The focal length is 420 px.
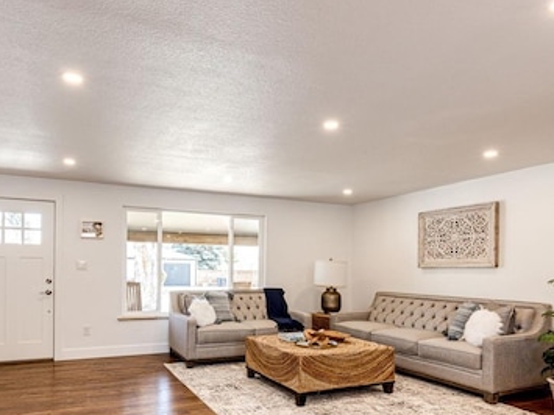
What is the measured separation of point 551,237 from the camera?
4568mm

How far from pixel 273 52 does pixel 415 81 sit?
0.92 m

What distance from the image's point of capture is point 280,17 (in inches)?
75.6

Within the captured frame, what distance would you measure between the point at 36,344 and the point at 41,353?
13 centimetres

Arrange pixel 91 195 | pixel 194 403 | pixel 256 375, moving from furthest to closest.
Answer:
pixel 91 195, pixel 256 375, pixel 194 403

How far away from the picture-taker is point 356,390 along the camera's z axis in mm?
4051

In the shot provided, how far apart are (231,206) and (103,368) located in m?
2.87

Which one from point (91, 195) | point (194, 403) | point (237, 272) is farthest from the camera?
point (237, 272)

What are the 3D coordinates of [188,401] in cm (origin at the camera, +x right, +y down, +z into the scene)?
(-80, 175, 360)

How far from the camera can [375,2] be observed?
1.84 metres

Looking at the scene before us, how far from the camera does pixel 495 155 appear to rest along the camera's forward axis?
4.32 m

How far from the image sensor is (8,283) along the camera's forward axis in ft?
15.9

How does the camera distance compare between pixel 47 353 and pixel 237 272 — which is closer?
pixel 47 353

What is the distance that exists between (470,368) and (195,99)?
3.46 meters

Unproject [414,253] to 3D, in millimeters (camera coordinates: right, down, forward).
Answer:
(1902, 679, 6113)

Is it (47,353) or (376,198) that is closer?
(47,353)

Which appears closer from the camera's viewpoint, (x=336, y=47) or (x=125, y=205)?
(x=336, y=47)

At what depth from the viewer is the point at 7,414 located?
10.2 ft

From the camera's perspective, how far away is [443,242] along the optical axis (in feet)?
18.4

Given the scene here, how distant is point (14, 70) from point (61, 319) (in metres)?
3.68

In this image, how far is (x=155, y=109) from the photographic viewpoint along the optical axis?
9.67ft

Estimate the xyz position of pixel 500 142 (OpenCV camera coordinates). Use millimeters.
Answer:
(1890, -526, 3900)

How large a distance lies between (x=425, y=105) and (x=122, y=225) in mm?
4090
